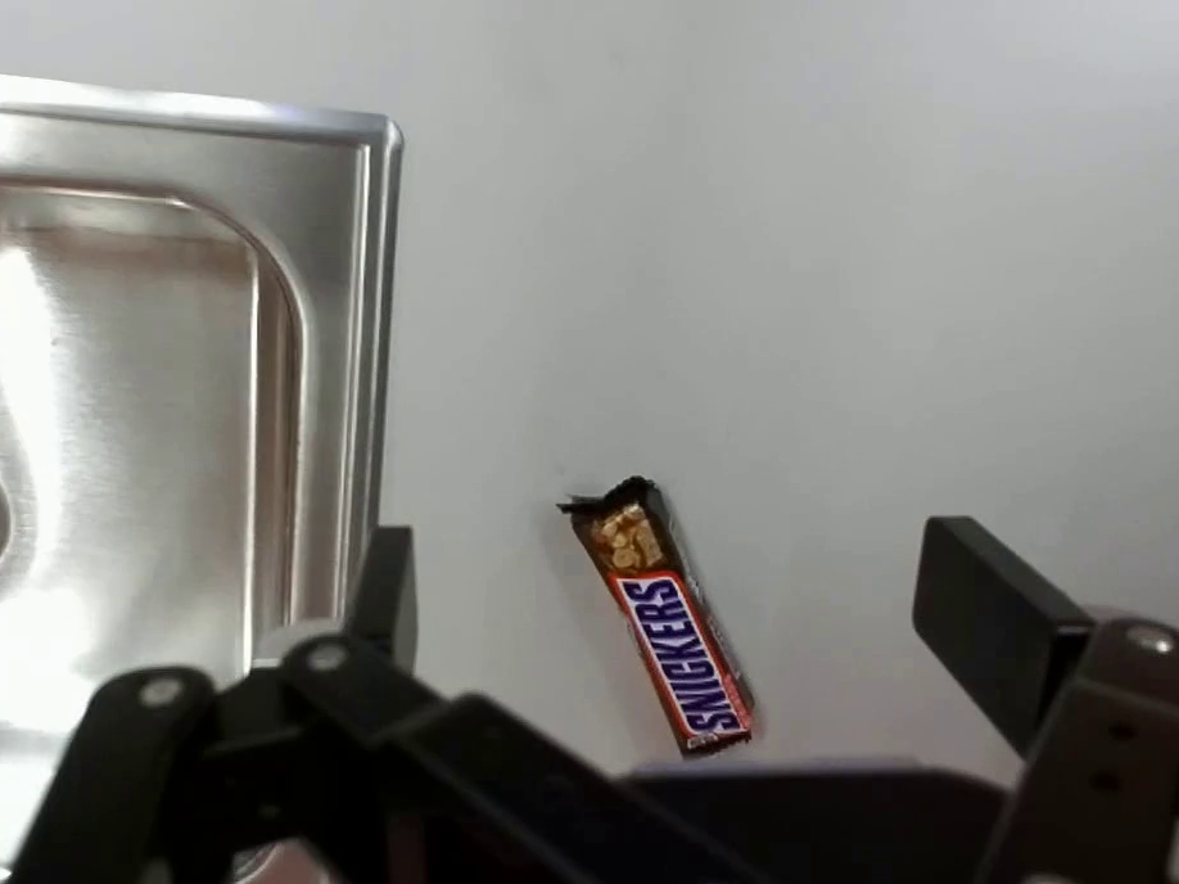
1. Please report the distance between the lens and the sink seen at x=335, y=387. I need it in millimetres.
It's roughly 344 millimetres from the lens.
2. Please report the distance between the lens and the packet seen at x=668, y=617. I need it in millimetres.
It's roughly 347 millimetres from the lens.
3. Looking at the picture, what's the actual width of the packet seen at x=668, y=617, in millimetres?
Somewhere near 30 millimetres.
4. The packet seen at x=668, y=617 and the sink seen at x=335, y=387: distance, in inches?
They're about 5.9 inches apart.
